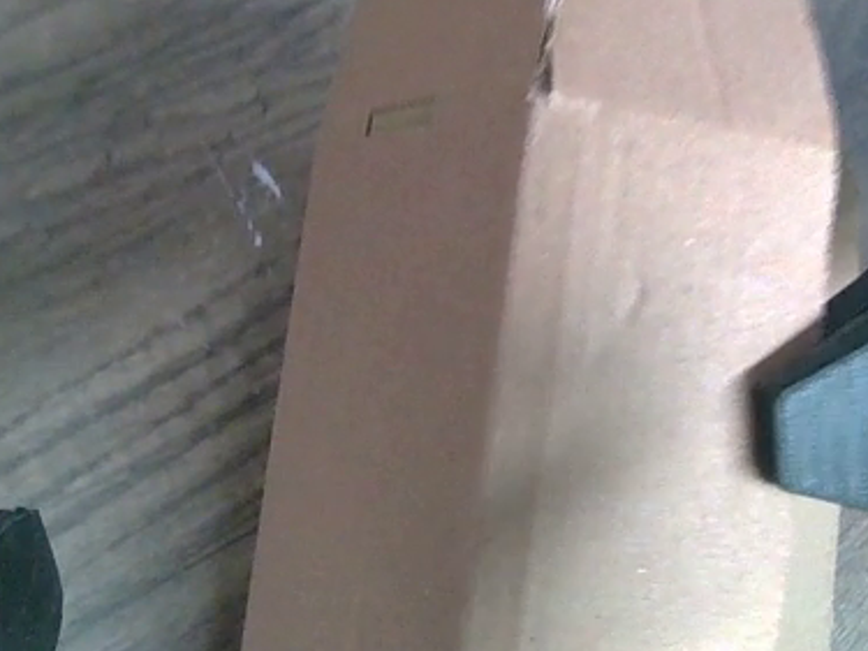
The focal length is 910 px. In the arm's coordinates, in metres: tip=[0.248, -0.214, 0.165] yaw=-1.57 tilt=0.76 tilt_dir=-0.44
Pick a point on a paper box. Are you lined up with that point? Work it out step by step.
Paper box: pixel (531, 566)
Where the gripper would land if lowered straight down: (359, 527)
Error right in the picture ≈ 0.016 m
Error up in the picture ≈ -0.004 m
Picture right, in the arm's axes = (cos(yaw), sin(yaw)) = (cos(-1.57), sin(-1.57)) = (0.001, -1.000)
Picture up, in the arm's axes = (-sin(yaw), cos(yaw)) = (1.000, 0.001)
Move = error right × picture right + error up × picture up = 0.016 × (0.001, -1.000) + (-0.004) × (1.000, 0.001) = (-0.004, -0.016) m
Goal = tip + move = (0.248, -0.214) + (-0.004, -0.016) = (0.244, -0.230) m
Distance to move = √((-0.004)² + (-0.016)²) = 0.016 m
Lined up (within 0.02 m)? 0.016 < 0.02, so yes
